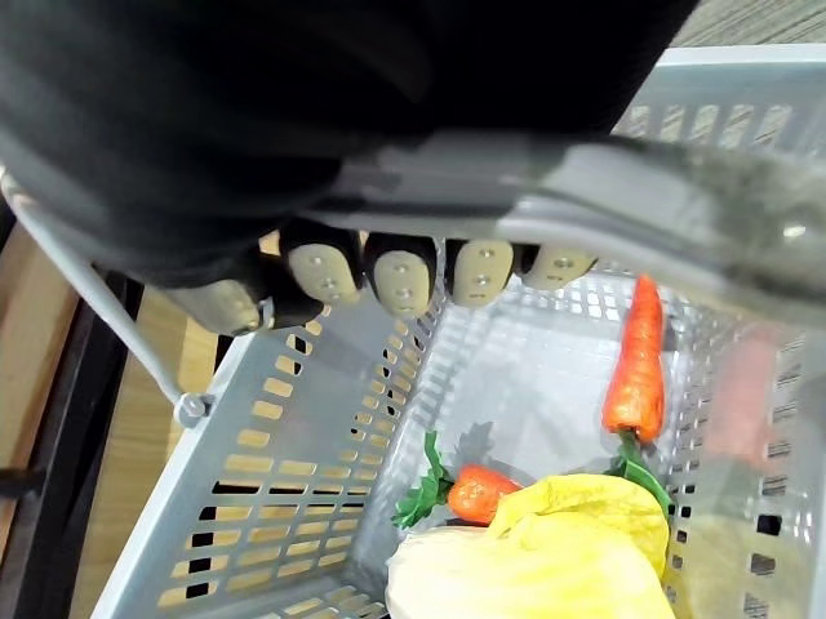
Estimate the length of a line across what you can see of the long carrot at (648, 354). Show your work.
Real span: about 10.5 cm
Endpoints: (628, 431), (662, 304)
Span in pixels = sqrt((662 - 628)^2 + (431 - 304)^2) = 131 px
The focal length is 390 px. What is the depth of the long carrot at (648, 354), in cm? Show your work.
Distance = focal length * real span / span in pixels = 390 * 10.5 / 131 = 31.3 cm
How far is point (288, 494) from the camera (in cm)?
25.0
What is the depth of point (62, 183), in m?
0.052
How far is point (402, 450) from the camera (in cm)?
32.9
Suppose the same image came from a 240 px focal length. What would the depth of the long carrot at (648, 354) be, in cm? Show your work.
Distance = focal length * real span / span in pixels = 240 * 10.5 / 131 = 19.2 cm
